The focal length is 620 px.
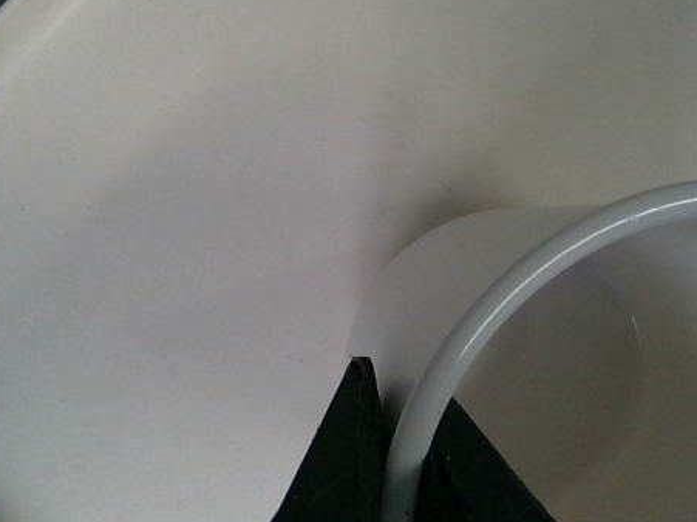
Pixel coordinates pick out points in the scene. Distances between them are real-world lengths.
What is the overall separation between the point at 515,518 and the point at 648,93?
150mm

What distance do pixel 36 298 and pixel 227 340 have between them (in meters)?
0.054

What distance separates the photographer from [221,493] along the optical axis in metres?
0.169

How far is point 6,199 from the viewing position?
0.167m

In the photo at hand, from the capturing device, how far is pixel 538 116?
176 millimetres

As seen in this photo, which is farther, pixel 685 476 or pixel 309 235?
pixel 309 235

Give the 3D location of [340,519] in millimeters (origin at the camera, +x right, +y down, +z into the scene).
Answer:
(-1, 27, 66)

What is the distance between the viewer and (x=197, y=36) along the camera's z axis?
0.562ft

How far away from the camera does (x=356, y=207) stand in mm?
172

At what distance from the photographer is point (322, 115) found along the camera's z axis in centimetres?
17.2

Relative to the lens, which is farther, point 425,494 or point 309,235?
point 309,235

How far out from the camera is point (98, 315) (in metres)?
0.168

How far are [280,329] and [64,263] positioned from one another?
0.063 metres

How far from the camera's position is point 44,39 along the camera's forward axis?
0.168 meters

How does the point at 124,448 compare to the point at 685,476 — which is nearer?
the point at 685,476

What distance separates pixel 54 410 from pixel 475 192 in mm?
131

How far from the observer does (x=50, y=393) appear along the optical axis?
0.167 m

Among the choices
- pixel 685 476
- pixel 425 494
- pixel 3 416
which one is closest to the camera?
pixel 425 494

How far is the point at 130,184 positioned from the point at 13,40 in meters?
0.053

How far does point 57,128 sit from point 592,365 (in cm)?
16.1

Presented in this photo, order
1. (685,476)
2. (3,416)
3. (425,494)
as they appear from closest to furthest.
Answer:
(425,494) < (685,476) < (3,416)

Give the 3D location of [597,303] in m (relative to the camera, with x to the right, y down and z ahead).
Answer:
(0.067, 0.012, 0.170)

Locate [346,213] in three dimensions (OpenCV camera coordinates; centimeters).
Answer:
(-0.1, -1.3, 17.2)
